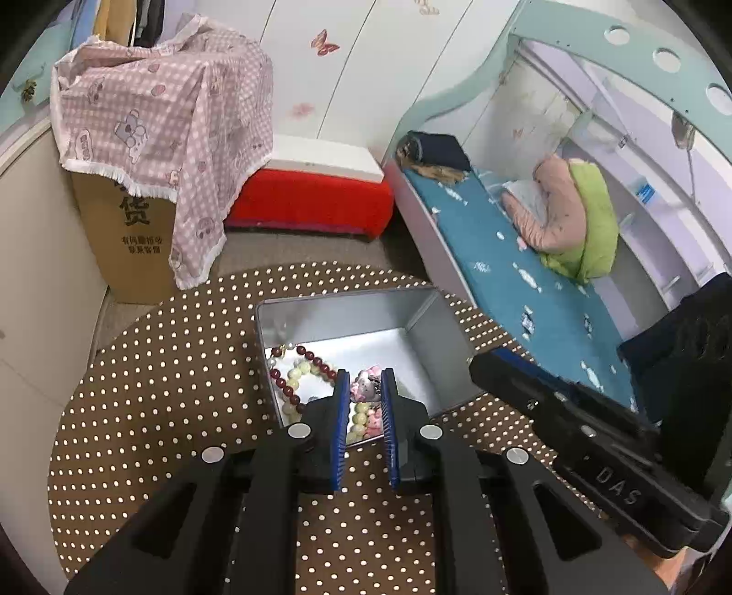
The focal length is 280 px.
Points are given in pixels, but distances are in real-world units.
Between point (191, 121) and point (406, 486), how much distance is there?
2.155 feet

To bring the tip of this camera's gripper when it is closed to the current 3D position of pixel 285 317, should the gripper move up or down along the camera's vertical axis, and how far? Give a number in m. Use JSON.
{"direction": "up", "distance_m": 0.028}

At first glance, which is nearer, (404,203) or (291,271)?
(291,271)

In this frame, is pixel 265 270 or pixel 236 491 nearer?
pixel 236 491

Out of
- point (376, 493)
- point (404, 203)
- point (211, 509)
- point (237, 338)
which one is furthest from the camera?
point (404, 203)

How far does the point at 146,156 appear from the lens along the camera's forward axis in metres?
0.399

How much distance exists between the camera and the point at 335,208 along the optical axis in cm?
121.1

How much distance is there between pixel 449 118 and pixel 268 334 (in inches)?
61.46

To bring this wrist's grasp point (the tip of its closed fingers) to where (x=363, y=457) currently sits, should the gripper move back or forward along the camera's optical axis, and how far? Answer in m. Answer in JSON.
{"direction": "forward", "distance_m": 0.062}

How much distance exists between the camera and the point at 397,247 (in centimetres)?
153.7

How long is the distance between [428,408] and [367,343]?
0.080m

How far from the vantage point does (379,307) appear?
0.221m

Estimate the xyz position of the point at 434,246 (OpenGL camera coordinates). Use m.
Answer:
(0.258, 0.229, -1.048)

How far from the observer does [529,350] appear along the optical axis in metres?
0.783

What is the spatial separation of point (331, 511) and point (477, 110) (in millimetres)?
1742

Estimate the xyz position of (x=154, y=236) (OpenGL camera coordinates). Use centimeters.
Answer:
(-62.7, 20.8, -64.7)

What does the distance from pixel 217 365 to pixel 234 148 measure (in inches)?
32.59

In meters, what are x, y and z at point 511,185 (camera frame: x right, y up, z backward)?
(0.787, 0.660, -1.299)

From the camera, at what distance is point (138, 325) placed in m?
0.183

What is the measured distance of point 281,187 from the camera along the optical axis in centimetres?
104.0

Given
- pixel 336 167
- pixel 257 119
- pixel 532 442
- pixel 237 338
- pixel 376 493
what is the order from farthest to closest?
1. pixel 336 167
2. pixel 257 119
3. pixel 532 442
4. pixel 237 338
5. pixel 376 493

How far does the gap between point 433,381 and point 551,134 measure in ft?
6.626

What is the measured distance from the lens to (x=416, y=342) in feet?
0.860

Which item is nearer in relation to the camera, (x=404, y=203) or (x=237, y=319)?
(x=237, y=319)

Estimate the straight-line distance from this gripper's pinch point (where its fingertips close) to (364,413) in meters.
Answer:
0.088

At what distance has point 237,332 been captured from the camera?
217 millimetres

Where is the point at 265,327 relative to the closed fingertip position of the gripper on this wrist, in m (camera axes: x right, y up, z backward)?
(-0.067, 0.021, -0.048)
